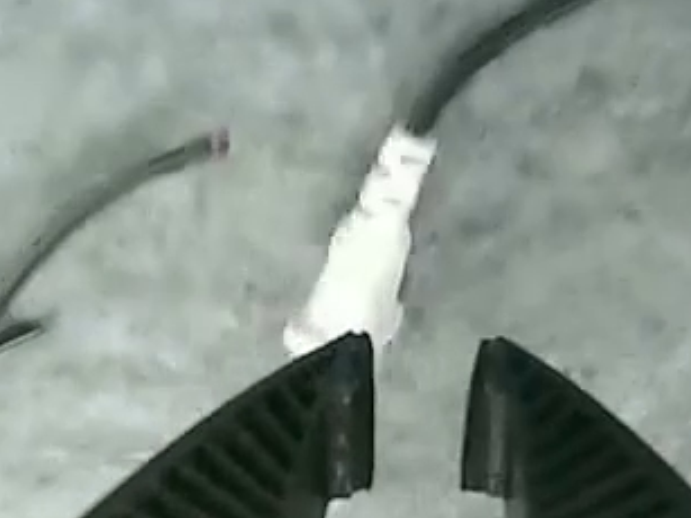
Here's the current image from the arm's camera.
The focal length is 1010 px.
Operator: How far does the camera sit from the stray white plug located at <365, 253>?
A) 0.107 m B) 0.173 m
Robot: B) 0.173 m
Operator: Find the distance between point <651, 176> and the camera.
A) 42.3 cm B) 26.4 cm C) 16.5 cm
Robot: C) 16.5 cm
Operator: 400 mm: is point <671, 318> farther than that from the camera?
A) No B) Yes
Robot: A) No
